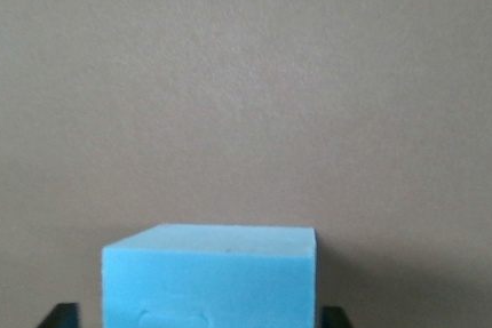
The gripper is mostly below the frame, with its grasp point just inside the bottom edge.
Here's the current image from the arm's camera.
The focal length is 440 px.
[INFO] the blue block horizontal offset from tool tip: 0.4 cm right
